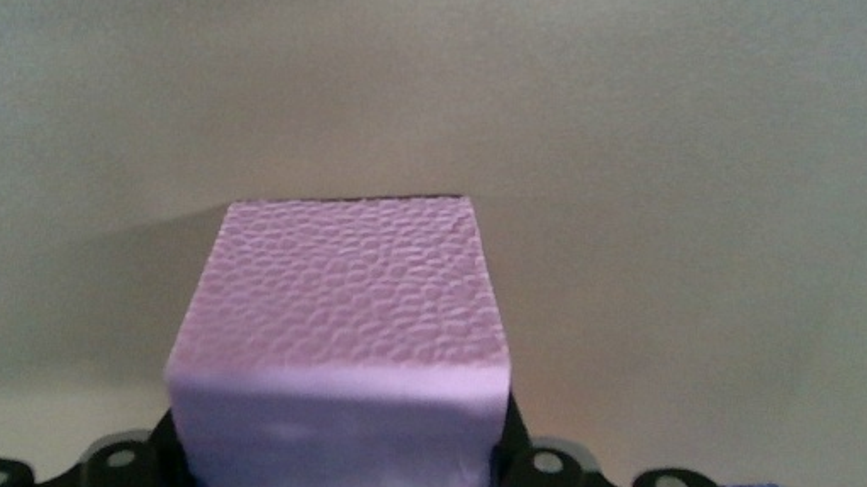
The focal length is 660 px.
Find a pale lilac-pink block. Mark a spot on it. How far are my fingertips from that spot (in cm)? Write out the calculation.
Where the fingertips would meet: at (350, 418), depth: about 16.4 cm
Pale lilac-pink block: at (340, 374), depth: about 11.4 cm
Forward = object depth - fingertip depth = 11.4 - 16.4 = -5.0 cm
Right of the fingertips: about 0.1 cm
Down from the fingertips: about -2.7 cm
Total distance = sqrt(forward^2 + right^2 + down^2) = sqrt((-5.0)^2 + 0.1^2 + (-2.7)^2) = 5.7 cm
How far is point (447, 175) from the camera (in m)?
0.158
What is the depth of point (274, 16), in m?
0.137
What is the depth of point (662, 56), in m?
0.145
